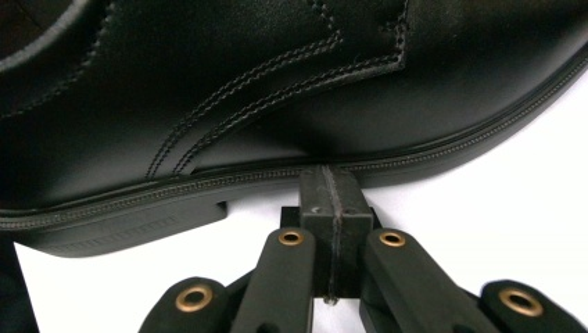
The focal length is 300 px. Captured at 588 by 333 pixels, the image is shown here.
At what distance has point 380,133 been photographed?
0.10 metres

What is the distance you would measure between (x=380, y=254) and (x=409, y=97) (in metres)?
0.06

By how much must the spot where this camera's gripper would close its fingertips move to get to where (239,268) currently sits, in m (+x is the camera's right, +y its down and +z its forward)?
(-0.034, 0.041, 0.028)

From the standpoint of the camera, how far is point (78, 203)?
103mm

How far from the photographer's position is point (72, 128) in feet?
0.30

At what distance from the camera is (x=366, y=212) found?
0.07 metres

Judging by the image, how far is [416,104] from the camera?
10.9 cm

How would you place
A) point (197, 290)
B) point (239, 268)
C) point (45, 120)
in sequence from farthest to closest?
point (239, 268), point (45, 120), point (197, 290)

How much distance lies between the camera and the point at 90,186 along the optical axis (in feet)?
0.31

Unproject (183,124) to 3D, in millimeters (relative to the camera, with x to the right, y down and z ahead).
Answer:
(-29, -11, 80)

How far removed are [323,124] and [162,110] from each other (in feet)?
0.17

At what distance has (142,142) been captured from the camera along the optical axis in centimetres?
9.8

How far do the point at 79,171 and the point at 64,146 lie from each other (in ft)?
0.04

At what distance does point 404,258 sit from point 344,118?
58 mm

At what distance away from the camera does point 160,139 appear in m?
0.08

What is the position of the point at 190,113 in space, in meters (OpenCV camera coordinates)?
(-0.026, -0.014, 0.077)

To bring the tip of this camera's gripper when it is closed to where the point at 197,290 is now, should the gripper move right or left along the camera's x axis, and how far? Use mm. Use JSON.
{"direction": "left", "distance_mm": 27}

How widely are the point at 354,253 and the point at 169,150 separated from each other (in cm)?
5.8

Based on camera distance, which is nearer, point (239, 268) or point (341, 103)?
point (341, 103)

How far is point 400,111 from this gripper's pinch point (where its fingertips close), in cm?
4.0

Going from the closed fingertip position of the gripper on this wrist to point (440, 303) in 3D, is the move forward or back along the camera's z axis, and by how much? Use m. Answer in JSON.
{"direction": "back", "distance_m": 0.061}

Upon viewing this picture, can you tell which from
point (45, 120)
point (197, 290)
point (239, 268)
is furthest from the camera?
point (239, 268)

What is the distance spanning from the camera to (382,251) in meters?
0.07

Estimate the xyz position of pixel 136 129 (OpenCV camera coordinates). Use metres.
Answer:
(-0.051, -0.012, 0.097)

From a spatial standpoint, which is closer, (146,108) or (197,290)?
(197,290)

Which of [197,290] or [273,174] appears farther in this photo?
[273,174]
